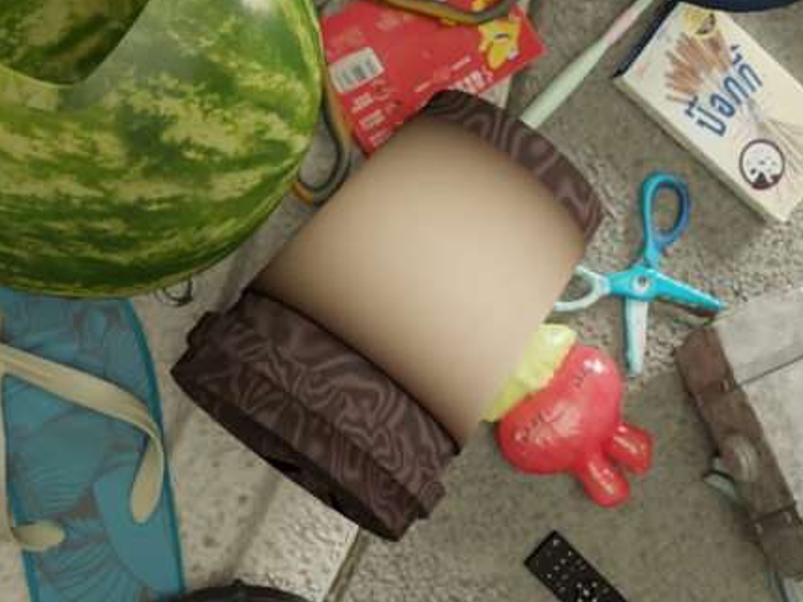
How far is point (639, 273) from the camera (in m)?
1.12
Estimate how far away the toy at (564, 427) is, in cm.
109.6
